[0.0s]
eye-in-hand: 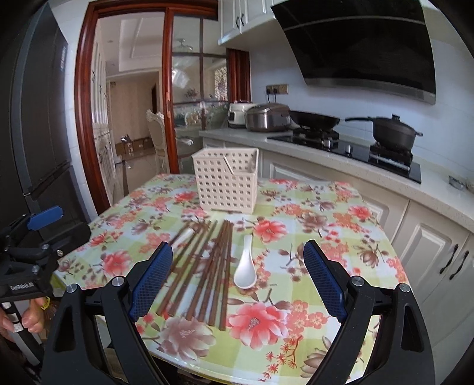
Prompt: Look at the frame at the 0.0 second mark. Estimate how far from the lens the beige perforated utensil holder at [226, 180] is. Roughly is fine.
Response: roughly 43 centimeters

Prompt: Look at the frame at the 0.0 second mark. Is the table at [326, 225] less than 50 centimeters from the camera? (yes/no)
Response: yes

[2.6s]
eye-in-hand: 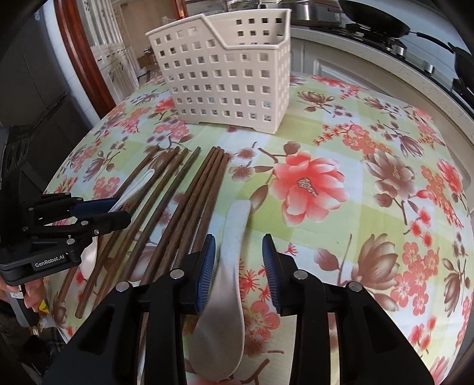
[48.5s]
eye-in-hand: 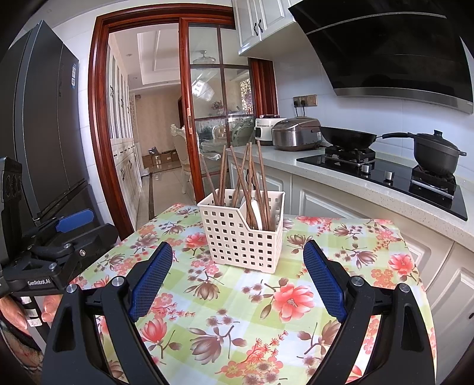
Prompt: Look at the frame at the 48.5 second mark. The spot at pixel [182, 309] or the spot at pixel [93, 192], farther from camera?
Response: the spot at pixel [93, 192]

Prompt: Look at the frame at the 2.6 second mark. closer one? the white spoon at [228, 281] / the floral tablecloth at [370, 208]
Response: the white spoon

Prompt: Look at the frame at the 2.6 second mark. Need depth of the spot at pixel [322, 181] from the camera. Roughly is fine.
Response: roughly 16 centimeters

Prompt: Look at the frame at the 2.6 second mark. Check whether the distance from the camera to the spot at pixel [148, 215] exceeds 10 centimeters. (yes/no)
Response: yes

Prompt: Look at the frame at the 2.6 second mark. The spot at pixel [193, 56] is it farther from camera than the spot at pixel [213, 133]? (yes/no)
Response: no

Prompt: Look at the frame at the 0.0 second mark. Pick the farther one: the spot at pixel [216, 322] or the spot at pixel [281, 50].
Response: the spot at pixel [281, 50]

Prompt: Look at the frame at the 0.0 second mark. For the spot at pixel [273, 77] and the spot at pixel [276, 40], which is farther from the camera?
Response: the spot at pixel [273, 77]

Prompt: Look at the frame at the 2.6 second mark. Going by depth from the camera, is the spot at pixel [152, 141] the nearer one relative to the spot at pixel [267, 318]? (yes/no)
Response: no

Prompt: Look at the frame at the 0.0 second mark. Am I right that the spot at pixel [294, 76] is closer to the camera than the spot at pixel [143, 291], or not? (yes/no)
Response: no

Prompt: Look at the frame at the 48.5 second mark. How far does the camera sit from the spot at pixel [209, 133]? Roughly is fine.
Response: roughly 153 centimeters

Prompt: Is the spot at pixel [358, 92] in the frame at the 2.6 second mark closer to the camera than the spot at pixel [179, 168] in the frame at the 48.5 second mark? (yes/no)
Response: yes

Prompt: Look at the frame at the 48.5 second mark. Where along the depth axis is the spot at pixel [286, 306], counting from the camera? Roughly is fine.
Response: roughly 27 centimeters

